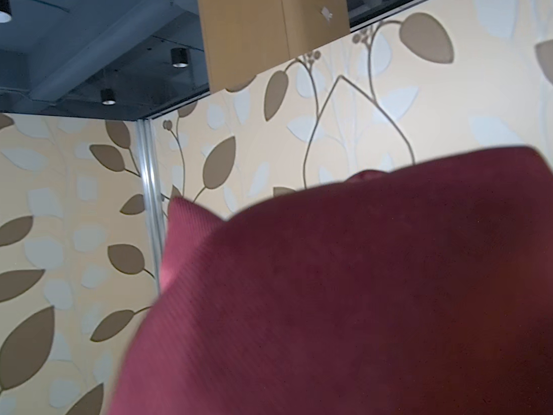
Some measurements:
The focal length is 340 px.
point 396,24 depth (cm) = 55.4
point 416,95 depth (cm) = 55.2
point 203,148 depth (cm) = 85.8
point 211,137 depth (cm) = 83.8
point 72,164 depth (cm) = 82.4
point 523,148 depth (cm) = 8.2
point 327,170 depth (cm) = 66.2
